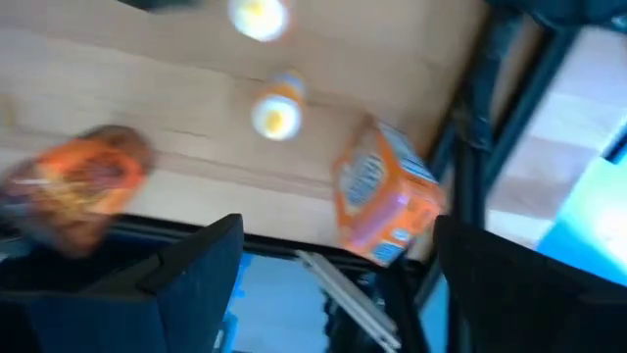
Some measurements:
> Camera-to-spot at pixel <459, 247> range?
9.0 cm
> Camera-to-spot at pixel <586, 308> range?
5.5 cm
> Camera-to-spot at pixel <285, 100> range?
21.4 cm
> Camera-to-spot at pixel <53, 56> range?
28.5 cm
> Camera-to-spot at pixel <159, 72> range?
29.2 cm
